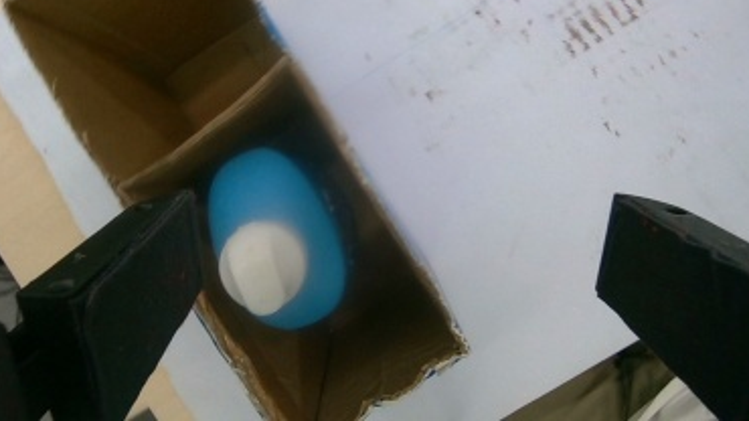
<question>Report the longest visible dimension of the bottle. Roughly is fine.</question>
<answer>approx. 3in</answer>
<question>Depth of the bottle from the viewer? Roughly is fine.</question>
<answer>approx. 6in</answer>
